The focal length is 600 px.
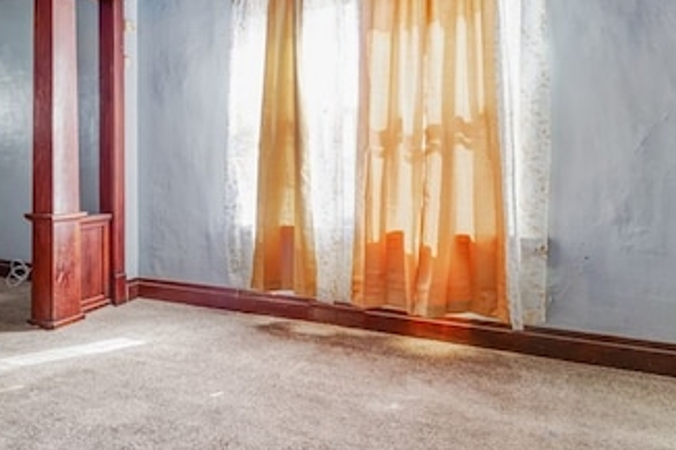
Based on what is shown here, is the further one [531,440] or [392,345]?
[392,345]

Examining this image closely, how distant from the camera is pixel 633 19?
125 inches

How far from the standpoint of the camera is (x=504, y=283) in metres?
3.46

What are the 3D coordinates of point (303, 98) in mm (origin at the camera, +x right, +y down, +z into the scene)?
(-237, -839, 3895)

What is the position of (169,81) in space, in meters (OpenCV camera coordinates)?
(-1.30, -1.10, 4.41)

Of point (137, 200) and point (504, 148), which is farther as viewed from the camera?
point (137, 200)

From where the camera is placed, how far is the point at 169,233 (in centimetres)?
452

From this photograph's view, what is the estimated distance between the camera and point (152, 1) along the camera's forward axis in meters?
4.41

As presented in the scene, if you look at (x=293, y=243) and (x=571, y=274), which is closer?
(x=571, y=274)

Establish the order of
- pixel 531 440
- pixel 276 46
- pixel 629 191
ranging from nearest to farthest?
pixel 531 440, pixel 629 191, pixel 276 46

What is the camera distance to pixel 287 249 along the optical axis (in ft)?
13.5

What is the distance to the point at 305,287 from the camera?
3986 mm

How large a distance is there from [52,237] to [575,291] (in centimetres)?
319

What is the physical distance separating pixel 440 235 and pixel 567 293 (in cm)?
72

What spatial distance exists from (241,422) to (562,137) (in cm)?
221

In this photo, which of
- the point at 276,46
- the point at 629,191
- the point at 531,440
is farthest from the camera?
the point at 276,46

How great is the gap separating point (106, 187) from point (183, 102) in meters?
0.88

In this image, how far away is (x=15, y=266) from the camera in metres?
5.39

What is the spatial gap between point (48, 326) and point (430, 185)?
8.54 feet

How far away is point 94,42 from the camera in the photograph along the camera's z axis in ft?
16.4

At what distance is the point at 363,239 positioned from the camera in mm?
3791

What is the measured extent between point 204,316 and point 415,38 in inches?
91.6

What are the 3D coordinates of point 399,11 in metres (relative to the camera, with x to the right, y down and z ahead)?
(0.35, -1.29, 3.58)
